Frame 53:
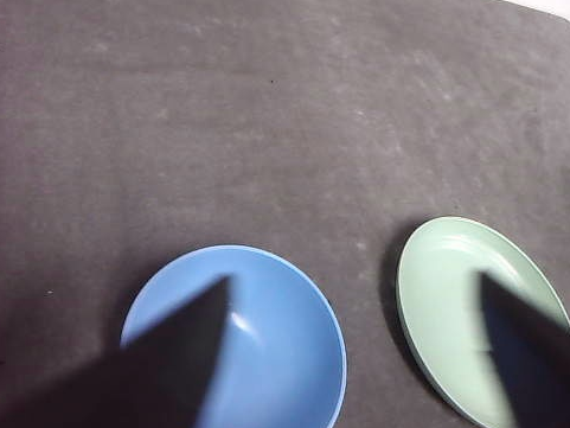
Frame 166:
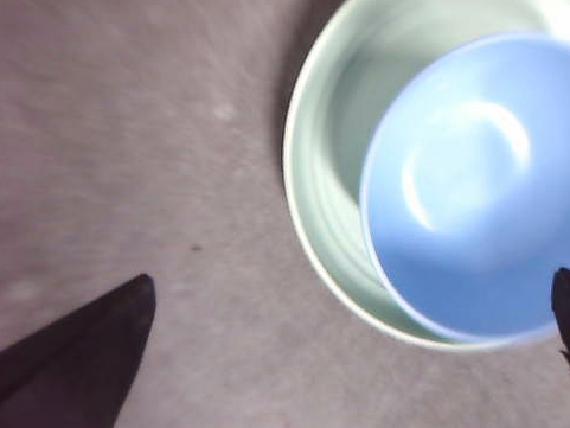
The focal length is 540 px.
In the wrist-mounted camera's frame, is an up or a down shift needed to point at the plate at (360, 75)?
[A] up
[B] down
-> [A]
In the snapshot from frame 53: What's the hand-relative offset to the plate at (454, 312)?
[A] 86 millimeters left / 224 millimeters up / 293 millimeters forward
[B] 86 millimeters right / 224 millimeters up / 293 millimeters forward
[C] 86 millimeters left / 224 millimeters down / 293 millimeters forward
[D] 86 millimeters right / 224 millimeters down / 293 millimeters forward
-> [D]
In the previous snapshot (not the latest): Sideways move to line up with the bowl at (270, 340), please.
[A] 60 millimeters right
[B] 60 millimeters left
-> [B]
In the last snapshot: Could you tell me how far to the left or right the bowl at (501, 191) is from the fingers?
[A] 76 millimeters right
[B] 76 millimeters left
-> [A]
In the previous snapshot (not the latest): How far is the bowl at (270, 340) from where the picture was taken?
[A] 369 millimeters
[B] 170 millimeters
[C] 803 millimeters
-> [A]
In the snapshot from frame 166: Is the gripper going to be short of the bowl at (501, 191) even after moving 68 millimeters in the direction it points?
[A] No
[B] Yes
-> [B]
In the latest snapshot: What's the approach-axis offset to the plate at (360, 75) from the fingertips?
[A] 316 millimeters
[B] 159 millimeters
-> [B]
